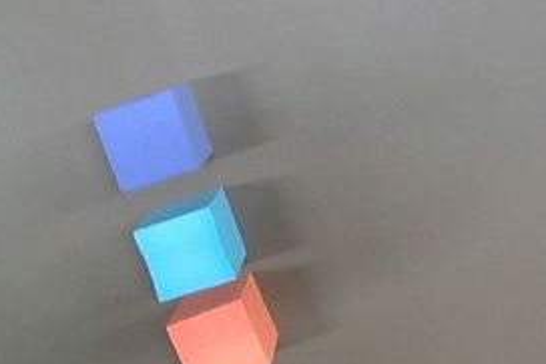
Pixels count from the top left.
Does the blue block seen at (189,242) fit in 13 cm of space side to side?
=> yes
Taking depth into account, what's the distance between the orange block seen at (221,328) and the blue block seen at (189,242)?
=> 7 cm
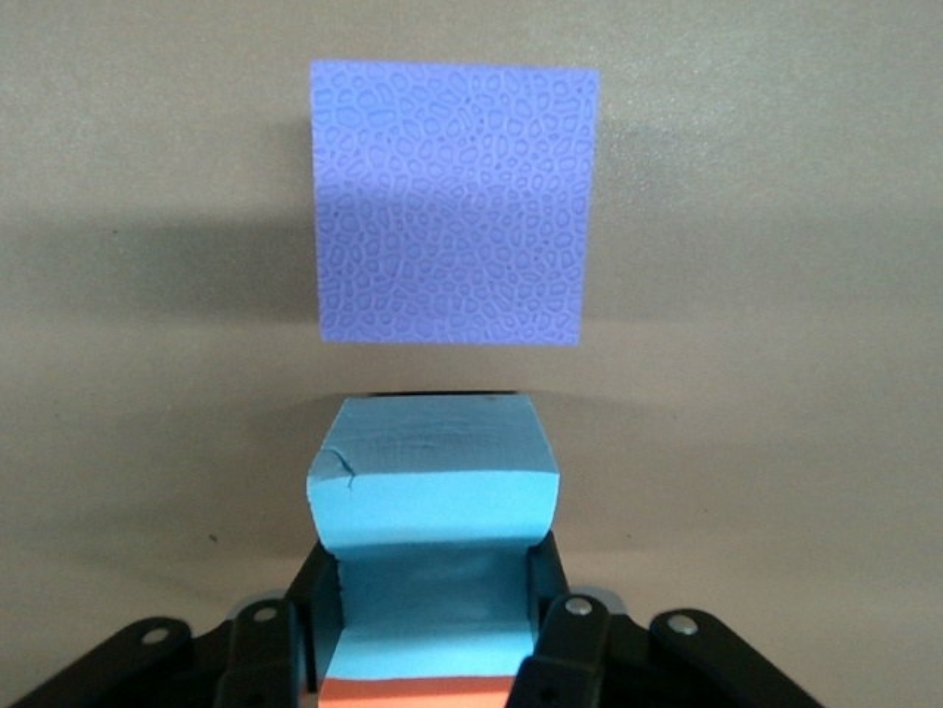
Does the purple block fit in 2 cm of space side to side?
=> no
